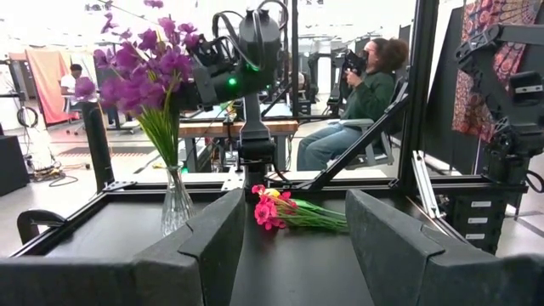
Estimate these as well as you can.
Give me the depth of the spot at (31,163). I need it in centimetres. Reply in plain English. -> 329.5 cm.
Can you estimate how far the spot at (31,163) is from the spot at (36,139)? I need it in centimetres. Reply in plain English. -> Roughly 37.8 cm.
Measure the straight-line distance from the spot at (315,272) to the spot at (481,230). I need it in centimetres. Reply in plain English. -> It's about 51.8 cm.
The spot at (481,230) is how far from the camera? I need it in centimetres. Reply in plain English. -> Depth: 67.2 cm.
